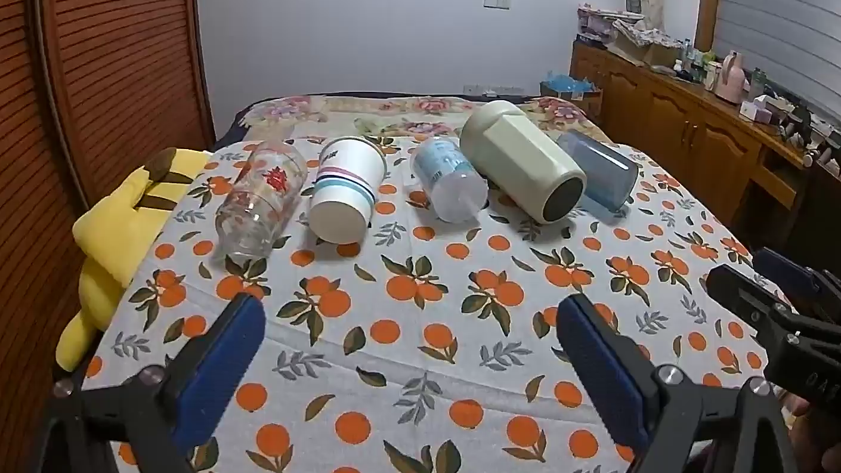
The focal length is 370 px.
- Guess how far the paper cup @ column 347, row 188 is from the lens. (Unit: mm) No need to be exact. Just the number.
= 301
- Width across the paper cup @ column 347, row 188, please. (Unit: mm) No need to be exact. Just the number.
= 57
